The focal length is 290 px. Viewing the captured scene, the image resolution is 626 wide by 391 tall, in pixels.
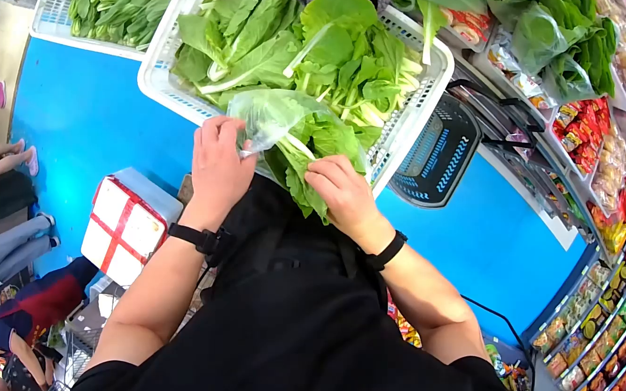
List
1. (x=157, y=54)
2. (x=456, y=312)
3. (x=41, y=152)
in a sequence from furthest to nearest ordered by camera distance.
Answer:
(x=41, y=152)
(x=157, y=54)
(x=456, y=312)

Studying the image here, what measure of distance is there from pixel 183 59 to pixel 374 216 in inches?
22.61

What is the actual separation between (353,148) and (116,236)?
1.31 meters

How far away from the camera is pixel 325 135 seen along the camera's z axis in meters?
0.49

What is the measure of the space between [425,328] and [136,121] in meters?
1.81

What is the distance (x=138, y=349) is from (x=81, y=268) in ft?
6.33

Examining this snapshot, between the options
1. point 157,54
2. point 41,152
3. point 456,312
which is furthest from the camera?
point 41,152

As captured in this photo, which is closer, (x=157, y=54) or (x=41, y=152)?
(x=157, y=54)

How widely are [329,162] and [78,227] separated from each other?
2.40m

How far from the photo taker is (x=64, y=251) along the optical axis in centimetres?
180.2

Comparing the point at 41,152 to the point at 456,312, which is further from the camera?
the point at 41,152

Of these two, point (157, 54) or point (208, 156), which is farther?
point (157, 54)

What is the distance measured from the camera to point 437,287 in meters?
0.42

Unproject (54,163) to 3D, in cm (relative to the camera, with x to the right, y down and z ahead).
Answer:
(-198.3, -24.3, 156.6)

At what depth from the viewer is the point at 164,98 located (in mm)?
553

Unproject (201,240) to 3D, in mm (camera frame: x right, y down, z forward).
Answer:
(-165, 68, 405)

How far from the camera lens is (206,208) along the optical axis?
0.41 meters

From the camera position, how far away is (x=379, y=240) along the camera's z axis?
46.4 cm

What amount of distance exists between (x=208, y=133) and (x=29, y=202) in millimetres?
2597

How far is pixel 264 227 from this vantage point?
57.4 cm

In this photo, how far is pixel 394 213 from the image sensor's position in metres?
1.21

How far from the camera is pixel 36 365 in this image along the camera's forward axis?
67.9 centimetres

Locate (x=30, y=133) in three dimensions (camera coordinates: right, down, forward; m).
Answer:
(-2.268, -0.507, 1.458)
